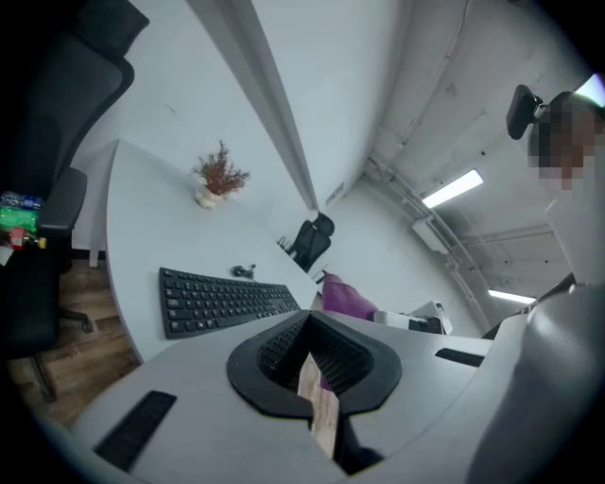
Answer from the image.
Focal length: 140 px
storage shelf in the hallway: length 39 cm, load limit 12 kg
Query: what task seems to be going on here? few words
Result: Handheld gripper working at a desk
Query: Determine whether the small potted plant at 216,178 is located at a distance greater than 1 meter from the camera.
Result: no
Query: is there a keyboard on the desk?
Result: Yes, there's a black keyboard on the desk.
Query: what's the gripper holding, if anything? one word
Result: Nothing
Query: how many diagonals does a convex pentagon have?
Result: Five diagonals
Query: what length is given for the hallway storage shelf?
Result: The hallway storage shelf is given as 39 cm long.
